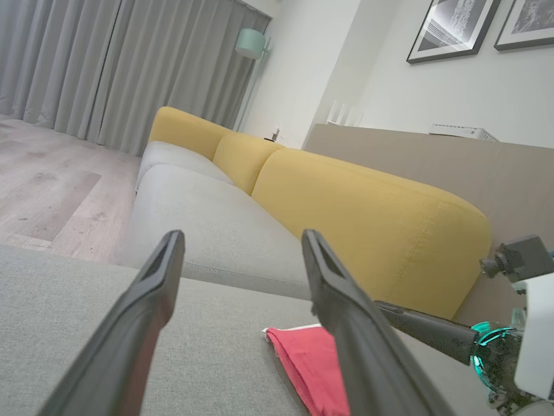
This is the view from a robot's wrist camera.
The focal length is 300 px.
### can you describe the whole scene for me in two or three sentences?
it's a room with a long sofa that has a yellow back and light grey seats, and a red cloth lies on the grey surface near the gripper. behind it there are grey curtains, a lamp with a pale green shade, and framed pictures on a white wall. the floor looks like light wood.

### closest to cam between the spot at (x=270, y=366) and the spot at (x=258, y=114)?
spot at (x=270, y=366)

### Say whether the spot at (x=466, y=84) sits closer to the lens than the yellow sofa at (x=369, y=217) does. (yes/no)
no

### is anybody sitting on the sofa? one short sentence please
no, nobody is sitting on it.

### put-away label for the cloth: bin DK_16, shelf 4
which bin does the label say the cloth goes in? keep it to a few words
bin DK_16

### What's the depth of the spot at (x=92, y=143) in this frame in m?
3.14

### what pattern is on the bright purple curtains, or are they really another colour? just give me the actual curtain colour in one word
grey

